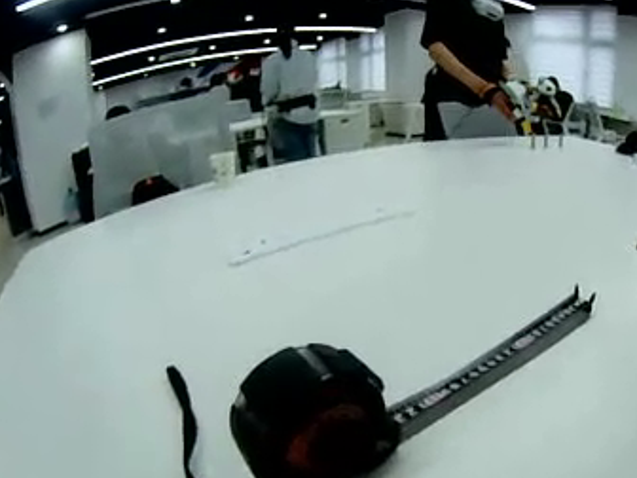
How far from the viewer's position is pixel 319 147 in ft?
10.51

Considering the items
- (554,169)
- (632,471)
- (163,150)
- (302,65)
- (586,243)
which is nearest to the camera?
(632,471)

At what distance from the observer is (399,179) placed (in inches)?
36.18

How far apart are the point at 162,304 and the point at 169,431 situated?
22.5cm

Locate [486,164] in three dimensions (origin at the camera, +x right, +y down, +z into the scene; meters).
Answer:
(0.455, -0.225, 1.050)

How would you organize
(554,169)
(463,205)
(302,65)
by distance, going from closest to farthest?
(463,205), (554,169), (302,65)

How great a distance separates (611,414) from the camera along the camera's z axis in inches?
8.42

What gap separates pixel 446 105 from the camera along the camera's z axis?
1.51 metres

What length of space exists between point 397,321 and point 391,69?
6639mm

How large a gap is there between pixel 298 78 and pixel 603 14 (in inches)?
196.90

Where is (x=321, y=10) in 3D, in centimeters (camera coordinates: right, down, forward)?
(-18.9, -376.4, 587.3)

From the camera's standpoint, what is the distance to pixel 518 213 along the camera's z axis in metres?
0.64

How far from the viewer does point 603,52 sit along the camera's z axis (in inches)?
176.40

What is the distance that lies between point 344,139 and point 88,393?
3549 millimetres

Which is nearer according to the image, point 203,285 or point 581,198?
point 203,285

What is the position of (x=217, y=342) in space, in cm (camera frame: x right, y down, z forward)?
(-10.3, 9.7, 38.2)

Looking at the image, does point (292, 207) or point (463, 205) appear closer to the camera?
point (463, 205)

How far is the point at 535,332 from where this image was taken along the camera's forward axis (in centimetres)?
30.2

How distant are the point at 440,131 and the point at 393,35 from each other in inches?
215.99

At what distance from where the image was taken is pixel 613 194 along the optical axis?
2.485ft

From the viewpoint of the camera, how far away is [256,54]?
245.60 inches

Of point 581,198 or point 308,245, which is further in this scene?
point 581,198

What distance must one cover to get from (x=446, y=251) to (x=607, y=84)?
20.195 ft
